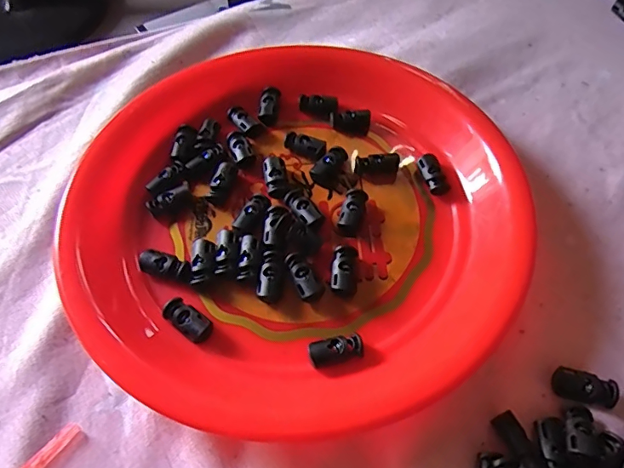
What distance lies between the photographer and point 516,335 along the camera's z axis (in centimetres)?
25.4

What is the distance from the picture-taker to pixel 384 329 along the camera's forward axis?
0.253m

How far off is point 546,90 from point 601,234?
0.415 ft

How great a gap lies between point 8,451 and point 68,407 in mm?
30

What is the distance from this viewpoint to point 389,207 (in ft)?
0.965

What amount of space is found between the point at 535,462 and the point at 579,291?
103 millimetres

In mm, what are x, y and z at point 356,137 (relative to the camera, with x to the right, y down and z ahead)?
(30, -66, 329)

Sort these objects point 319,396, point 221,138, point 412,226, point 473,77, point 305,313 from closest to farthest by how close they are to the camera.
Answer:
point 319,396
point 305,313
point 412,226
point 221,138
point 473,77

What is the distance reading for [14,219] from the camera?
296 millimetres

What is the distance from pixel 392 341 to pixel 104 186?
0.192m

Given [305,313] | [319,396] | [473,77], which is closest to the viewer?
[319,396]

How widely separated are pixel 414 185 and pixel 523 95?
0.128 meters

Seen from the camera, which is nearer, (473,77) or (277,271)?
(277,271)

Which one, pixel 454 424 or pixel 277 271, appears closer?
pixel 454 424

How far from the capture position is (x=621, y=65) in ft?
1.214

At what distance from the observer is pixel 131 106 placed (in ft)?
1.035

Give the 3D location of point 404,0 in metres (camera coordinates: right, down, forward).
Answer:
(0.080, -0.201, 0.413)

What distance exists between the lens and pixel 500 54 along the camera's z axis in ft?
1.237

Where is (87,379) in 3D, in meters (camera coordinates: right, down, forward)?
(-0.114, 0.074, 0.243)

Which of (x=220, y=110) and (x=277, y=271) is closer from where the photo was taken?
(x=277, y=271)

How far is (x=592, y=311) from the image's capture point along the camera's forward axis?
263mm

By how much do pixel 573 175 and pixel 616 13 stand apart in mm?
188

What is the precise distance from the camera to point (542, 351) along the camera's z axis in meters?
0.250
